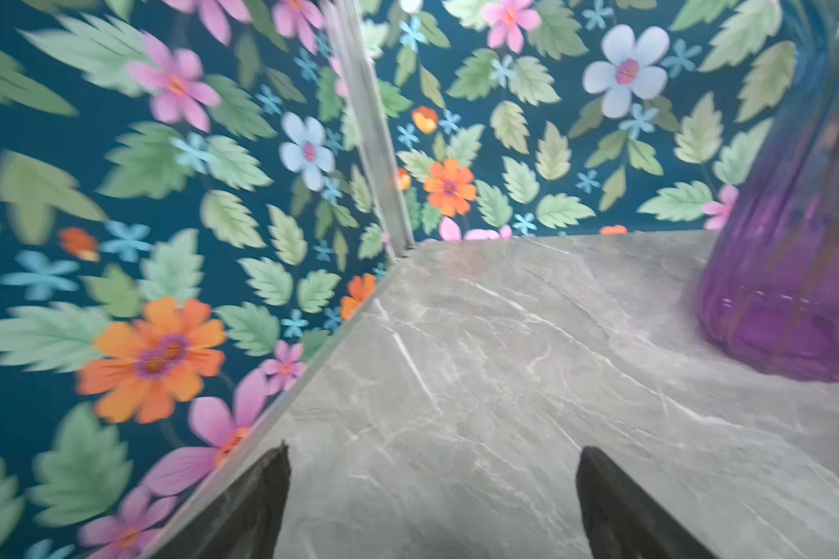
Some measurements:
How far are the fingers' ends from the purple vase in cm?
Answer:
roughly 24.1 cm
